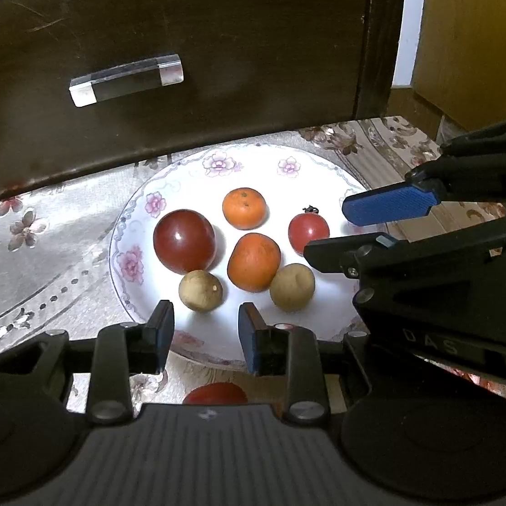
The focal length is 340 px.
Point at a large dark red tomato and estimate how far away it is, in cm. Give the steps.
Position in the image: (184, 240)
Endpoints: (153, 247), (215, 236)
Apparent span = √((215 - 153)² + (247 - 236)²) = 63 px
True span ≈ 3.9 cm
Depth = focal length · true span / apparent span = 340 · 3.9 / 63 = 21.0 cm
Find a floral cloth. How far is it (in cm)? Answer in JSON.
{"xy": [22, 278], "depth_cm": 24.2}
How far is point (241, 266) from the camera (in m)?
0.196
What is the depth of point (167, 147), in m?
0.312
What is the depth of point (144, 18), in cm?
22.0
